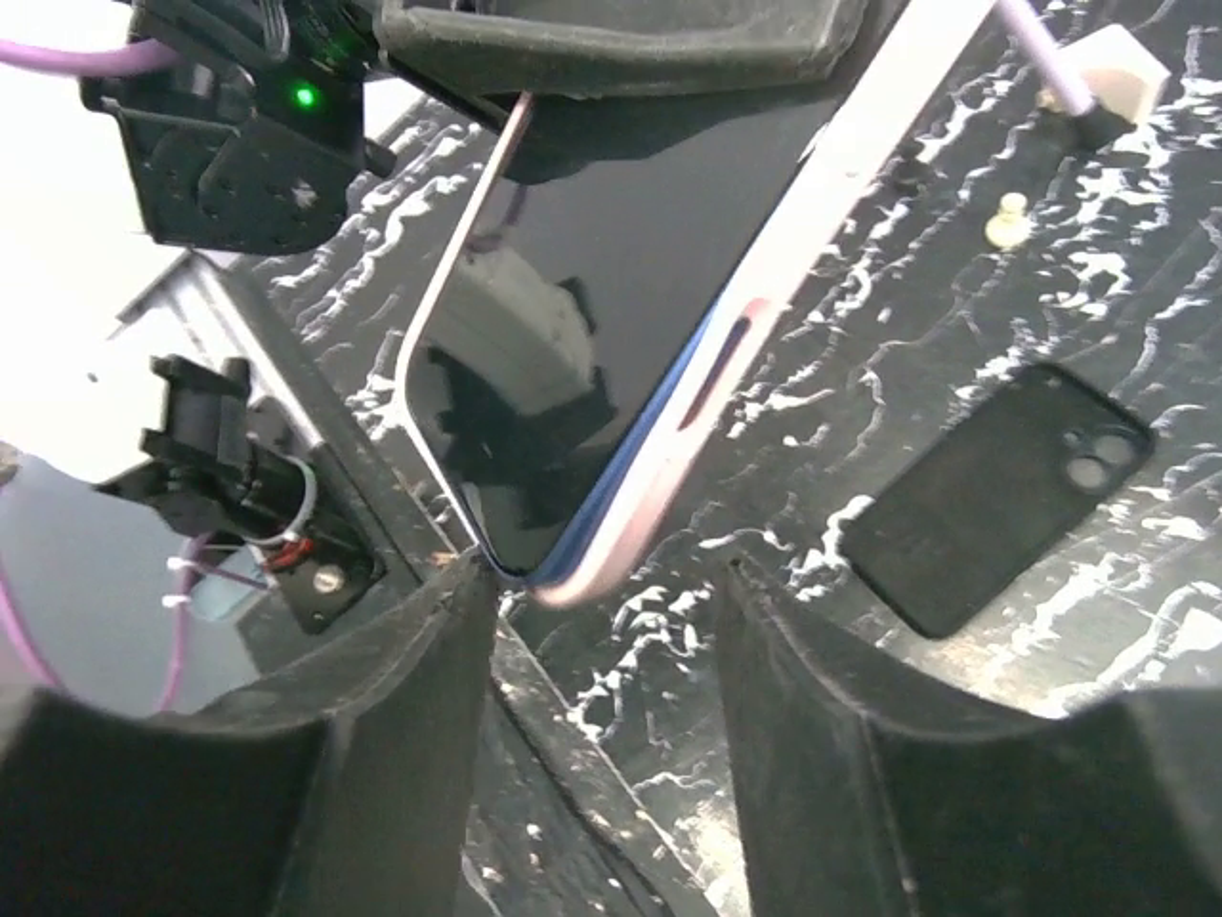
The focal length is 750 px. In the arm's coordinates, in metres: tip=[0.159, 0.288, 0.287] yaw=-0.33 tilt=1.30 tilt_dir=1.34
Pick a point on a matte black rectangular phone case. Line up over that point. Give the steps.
Matte black rectangular phone case: at (1051, 447)
Where the gripper would land: (604, 565)
Error right in the image ≈ 0.148 m
Error up in the image ≈ 0.120 m
Image right, in the arm's axes = (cos(yaw), sin(yaw)) = (cos(-0.33), sin(-0.33)) = (0.946, -0.324)
Image up, in the arm's axes = (-sin(yaw), cos(yaw)) = (0.324, 0.946)
Move = error right × image right + error up × image up = 0.148 × (0.946, -0.324) + 0.120 × (0.324, 0.946) = (0.179, 0.066) m
Goal = tip + move = (0.159, 0.288) + (0.179, 0.066) = (0.338, 0.354) m
Length of the move = √(0.179² + 0.066²) = 0.191 m
Lined up already (within 0.02 m)? 0.191 ≥ 0.02, so no
